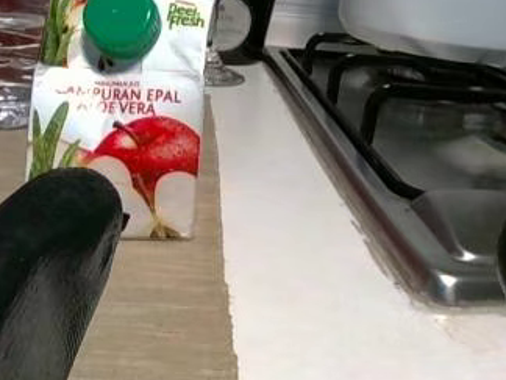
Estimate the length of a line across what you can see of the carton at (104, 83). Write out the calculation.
Actual span ≈ 6.3 cm
Edge pixels: (34, 76), (204, 95)
Span in the image = √((204 - 34)² + (95 - 76)²) = 171 px
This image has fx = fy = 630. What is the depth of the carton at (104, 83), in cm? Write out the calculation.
Depth = focal length × actual span / span in the image = 630 × 6.3 / 171 = 23.2 cm
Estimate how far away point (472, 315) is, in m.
0.226
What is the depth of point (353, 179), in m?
0.325
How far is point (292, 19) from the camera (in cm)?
68.0
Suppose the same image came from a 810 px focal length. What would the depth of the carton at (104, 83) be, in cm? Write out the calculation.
Depth = focal length × actual span / span in the image = 810 × 6.3 / 171 = 29.8 cm
